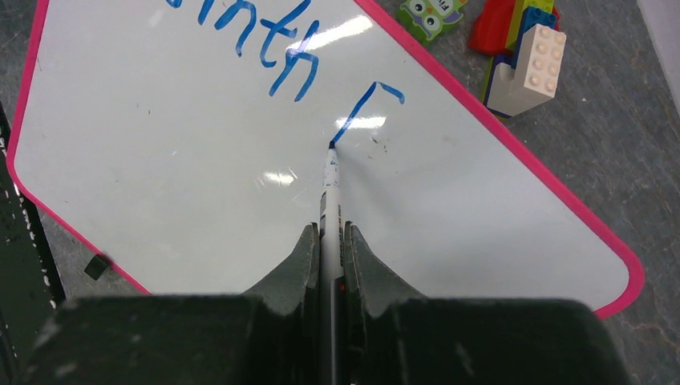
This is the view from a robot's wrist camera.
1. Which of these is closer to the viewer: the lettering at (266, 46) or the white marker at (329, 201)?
the white marker
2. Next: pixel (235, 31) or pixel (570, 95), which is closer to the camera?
pixel (235, 31)
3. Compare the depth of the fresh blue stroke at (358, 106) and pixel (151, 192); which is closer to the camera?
the fresh blue stroke at (358, 106)
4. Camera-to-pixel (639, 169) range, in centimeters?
around 41.1 cm
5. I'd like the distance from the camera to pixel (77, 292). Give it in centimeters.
around 30.1 cm
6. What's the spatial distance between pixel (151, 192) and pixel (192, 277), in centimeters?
around 7.1 cm
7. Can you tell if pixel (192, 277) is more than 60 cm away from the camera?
no
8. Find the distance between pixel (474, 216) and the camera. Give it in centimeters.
around 17.9 cm
